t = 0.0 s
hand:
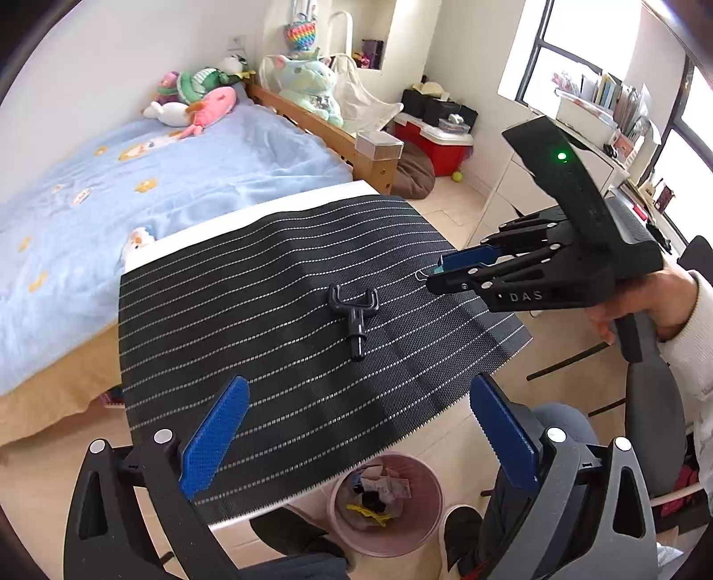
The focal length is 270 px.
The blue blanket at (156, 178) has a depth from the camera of 517mm.
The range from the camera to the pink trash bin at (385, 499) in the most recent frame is 511mm.
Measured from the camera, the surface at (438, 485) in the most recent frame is 405mm away.
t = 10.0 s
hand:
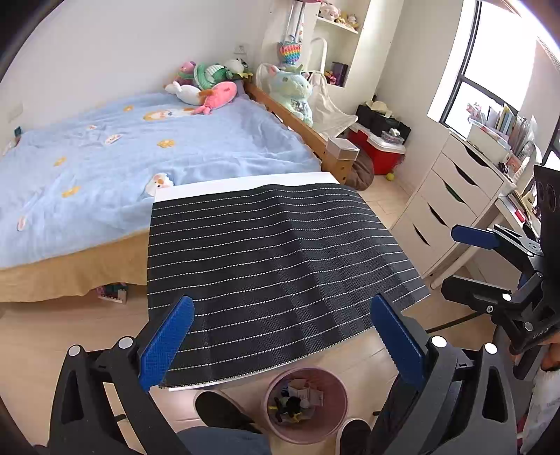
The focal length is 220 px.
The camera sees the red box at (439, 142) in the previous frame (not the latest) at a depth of 1250mm.
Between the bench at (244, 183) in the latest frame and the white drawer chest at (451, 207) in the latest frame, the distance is 900mm.
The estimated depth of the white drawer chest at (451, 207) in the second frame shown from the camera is 746mm.
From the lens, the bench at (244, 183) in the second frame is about 409mm away.
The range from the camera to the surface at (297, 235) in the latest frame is 334mm.
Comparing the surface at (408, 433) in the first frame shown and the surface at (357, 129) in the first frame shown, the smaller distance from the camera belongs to the surface at (408, 433) in the first frame shown.
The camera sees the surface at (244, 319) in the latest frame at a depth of 239mm.
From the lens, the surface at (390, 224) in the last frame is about 1218mm away.
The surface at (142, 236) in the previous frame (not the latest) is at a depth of 366mm.
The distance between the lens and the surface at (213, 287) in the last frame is 258mm.
